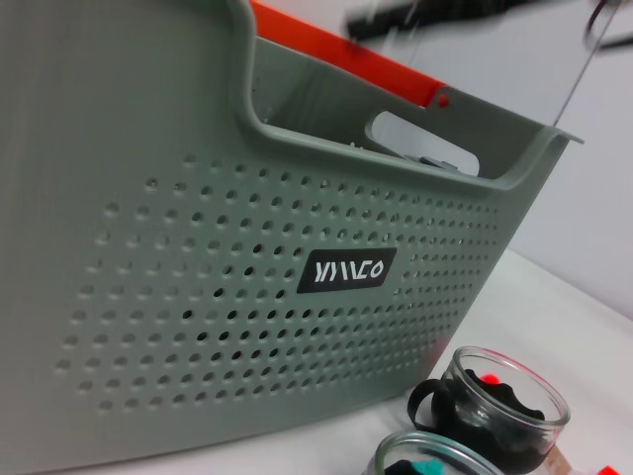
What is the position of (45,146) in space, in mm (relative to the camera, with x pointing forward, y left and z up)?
(170, 74, 27)

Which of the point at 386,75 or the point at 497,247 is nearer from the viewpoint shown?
the point at 497,247

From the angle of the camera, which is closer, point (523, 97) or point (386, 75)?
point (386, 75)

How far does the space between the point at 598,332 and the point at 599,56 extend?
0.403m

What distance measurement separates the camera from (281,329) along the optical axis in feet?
0.870

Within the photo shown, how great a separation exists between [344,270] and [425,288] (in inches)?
3.02

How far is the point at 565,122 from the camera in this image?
2.957 feet

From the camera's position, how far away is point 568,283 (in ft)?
2.953

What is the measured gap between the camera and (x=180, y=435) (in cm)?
26.2

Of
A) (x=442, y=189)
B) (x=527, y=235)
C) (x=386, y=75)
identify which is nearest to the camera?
(x=442, y=189)

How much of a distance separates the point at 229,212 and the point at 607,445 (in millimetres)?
388

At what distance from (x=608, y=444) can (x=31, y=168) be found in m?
0.457

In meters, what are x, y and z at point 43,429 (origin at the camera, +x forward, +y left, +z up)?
(0.218, 0.096, -0.068)

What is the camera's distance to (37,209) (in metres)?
0.177

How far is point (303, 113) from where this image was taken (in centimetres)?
52.2

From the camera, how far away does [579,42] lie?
0.831 metres

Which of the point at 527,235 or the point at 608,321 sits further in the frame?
the point at 527,235

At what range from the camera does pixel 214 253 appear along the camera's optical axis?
222mm

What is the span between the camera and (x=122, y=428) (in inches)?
9.46

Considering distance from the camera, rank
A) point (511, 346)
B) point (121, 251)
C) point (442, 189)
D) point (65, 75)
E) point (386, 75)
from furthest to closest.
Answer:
point (511, 346) > point (386, 75) > point (442, 189) > point (121, 251) > point (65, 75)

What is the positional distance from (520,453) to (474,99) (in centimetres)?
24.2

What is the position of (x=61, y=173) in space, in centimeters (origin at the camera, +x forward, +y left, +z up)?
(17.6, 7.2, 2.0)

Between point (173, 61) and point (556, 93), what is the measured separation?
2.639 feet
